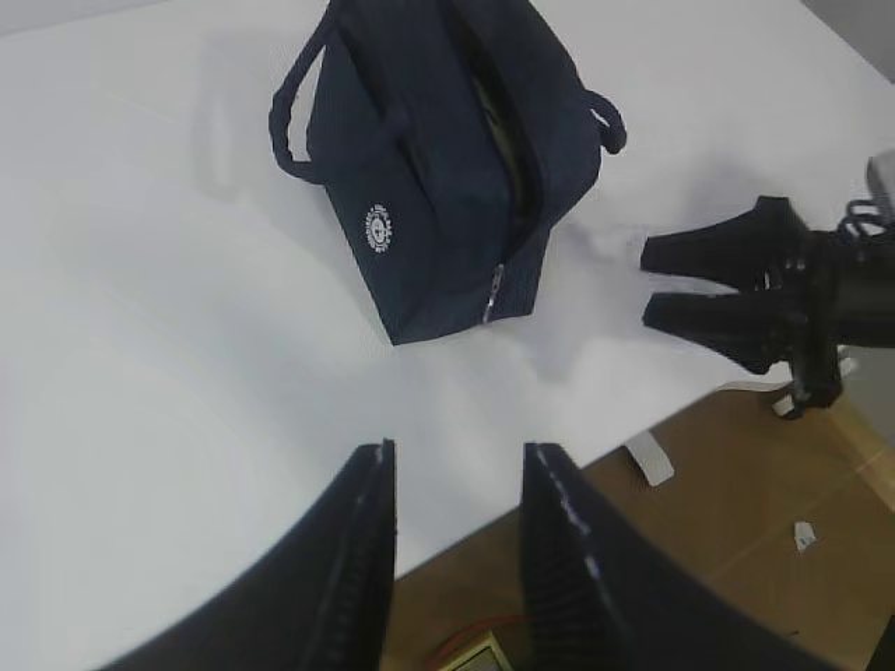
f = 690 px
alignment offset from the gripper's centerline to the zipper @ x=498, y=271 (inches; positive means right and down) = [+1.1, +2.4]
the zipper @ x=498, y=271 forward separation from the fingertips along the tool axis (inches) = 13.1
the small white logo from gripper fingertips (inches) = 15.0
